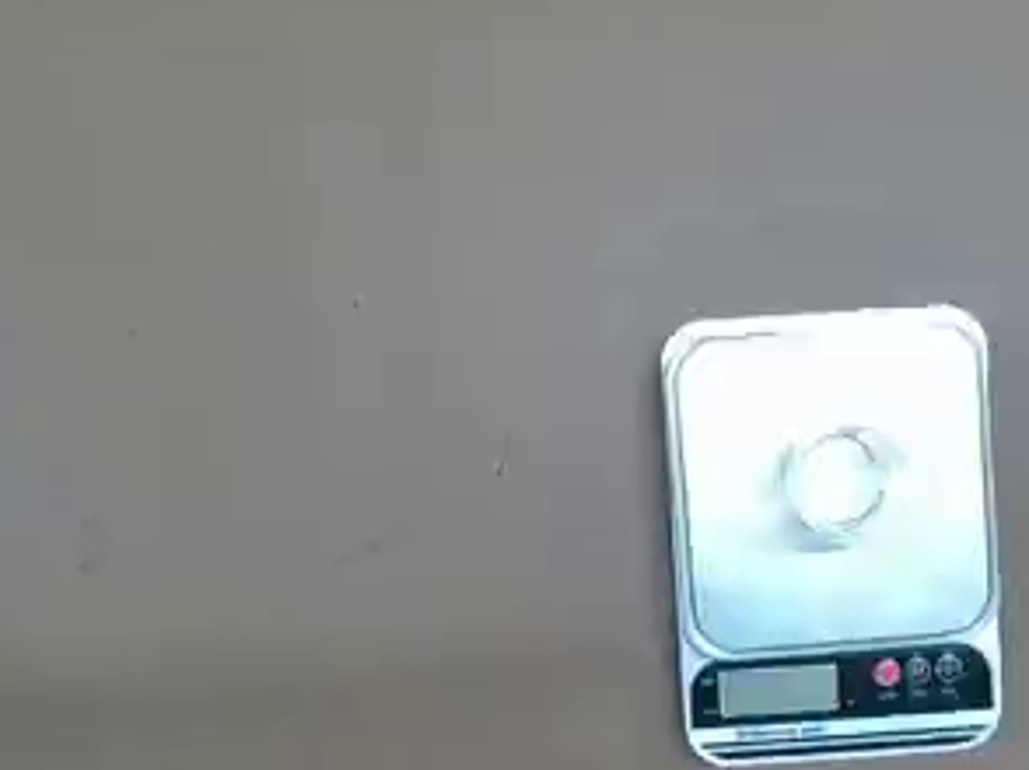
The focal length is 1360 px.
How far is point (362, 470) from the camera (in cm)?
62.8
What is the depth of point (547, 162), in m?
0.62
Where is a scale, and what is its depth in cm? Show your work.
Location: (827, 432)
Endpoints: (821, 316), (846, 753)
Size in pixels = sqrt((846 - 821)**2 + (753 - 316)**2) = 438 px
Physical size ~ 20.0 cm
Distance from the camera = focal length * physical size / size in pixels = 1360 * 20.0 / 438 = 62.1 cm
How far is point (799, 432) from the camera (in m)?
0.60
